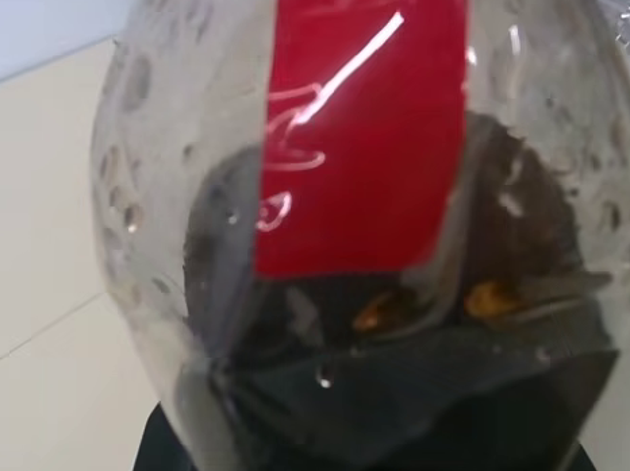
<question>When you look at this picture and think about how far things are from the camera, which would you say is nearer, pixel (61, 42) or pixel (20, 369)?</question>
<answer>Pixel (20, 369) is closer to the camera.</answer>
